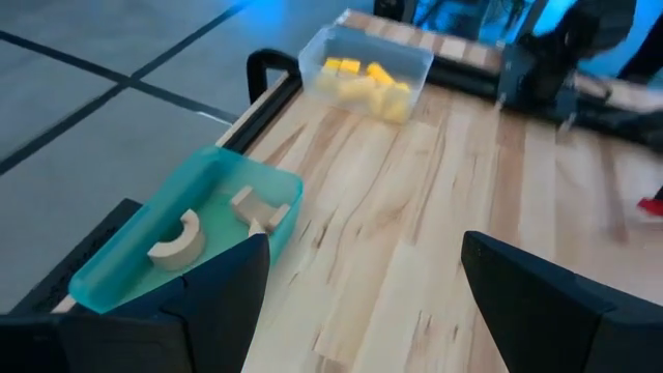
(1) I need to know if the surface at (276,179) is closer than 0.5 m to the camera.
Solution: Yep.
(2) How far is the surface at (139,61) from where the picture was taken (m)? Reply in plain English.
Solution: About 1.98 m.
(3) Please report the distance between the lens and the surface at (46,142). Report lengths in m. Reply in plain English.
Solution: The surface at (46,142) sits about 1.54 m away.
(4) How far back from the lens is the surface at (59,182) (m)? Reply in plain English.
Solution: Looks like 1.40 m.
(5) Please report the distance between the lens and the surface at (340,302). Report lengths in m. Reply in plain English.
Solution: Approximately 0.33 m.
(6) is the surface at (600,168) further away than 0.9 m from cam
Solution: Nope.
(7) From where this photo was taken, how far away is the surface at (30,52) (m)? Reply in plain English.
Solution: Estimated at 1.96 m.
